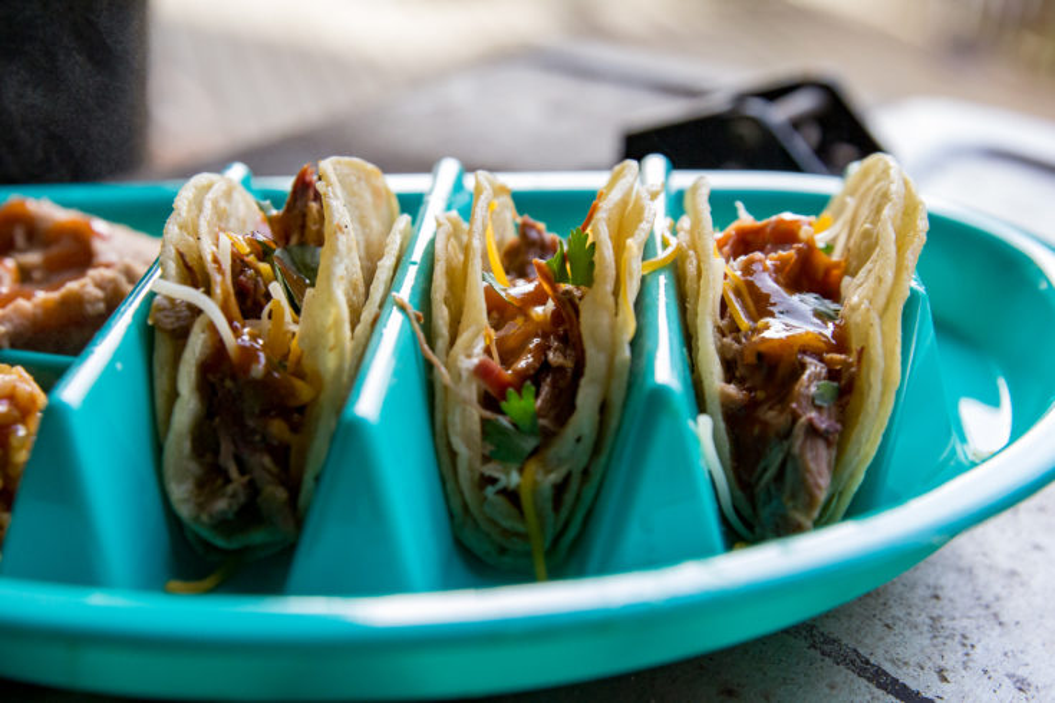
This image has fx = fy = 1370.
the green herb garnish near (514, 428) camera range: 12.0 in
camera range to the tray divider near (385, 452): 11.2 in
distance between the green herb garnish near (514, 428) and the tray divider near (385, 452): 1.3 in
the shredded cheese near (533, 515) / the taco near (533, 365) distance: 1.4 in
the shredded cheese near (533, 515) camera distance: 11.8 in
